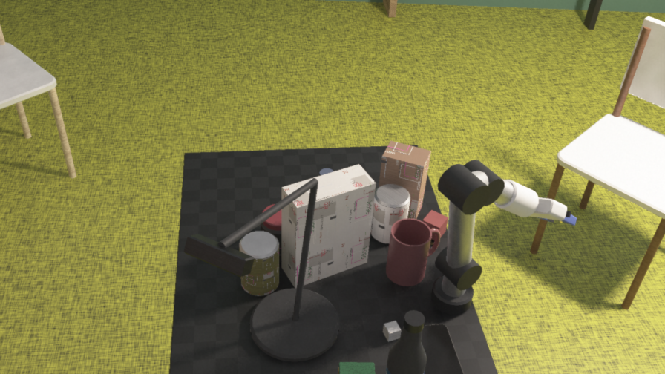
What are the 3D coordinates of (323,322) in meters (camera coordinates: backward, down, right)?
(-1.297, 0.249, -0.017)

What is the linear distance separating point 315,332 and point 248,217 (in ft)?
1.165

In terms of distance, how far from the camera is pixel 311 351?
1246 mm

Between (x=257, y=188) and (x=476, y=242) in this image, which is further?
(x=476, y=242)

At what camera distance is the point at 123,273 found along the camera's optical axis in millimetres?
2534

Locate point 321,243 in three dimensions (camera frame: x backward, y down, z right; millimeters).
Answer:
(-1337, 106, -20)

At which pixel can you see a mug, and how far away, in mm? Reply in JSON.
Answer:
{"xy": [410, 257], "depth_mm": 1348}

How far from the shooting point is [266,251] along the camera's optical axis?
4.275 ft

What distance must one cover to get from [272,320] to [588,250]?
5.945 ft

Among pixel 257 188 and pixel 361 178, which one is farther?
pixel 257 188

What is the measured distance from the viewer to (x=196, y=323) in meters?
1.305

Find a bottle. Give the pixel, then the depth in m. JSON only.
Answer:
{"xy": [408, 347], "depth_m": 1.061}

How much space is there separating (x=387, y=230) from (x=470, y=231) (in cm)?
27.1

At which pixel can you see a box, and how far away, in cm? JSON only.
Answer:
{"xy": [406, 171], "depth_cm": 147.0}

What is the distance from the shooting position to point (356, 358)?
126.0 cm

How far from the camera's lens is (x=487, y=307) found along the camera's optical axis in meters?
2.487

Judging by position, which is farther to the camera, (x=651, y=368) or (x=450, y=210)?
(x=651, y=368)

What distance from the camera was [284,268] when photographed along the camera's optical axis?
4.613 feet

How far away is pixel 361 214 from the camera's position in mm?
1343

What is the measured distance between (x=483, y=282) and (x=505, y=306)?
0.420 feet
